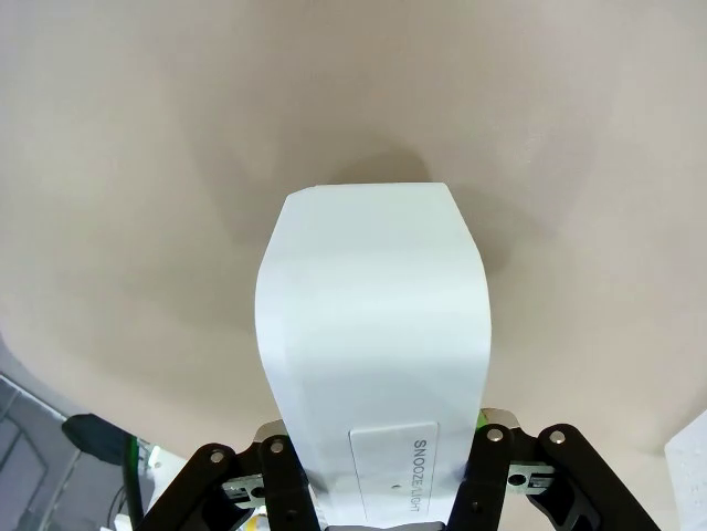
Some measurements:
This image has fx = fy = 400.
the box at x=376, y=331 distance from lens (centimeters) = 7.0
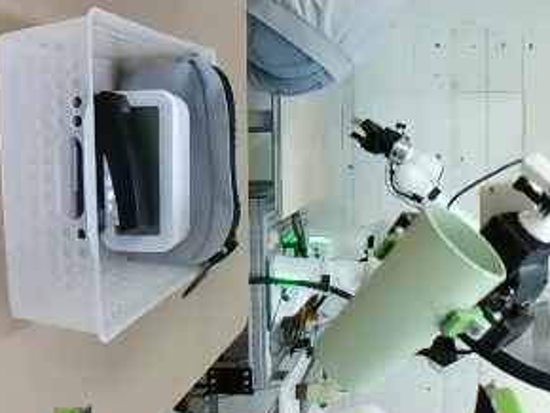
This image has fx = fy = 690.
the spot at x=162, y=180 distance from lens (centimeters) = 55.7
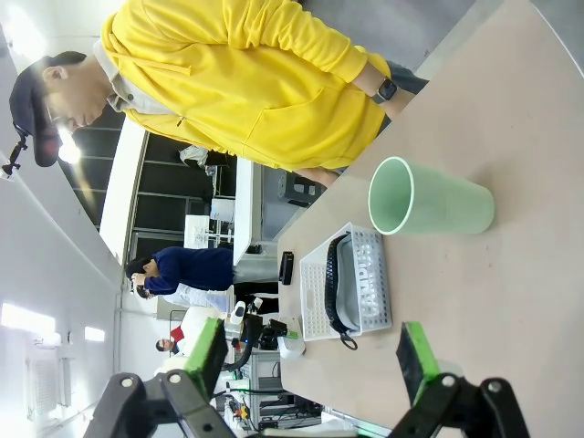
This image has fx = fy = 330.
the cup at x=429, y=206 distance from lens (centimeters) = 32.9
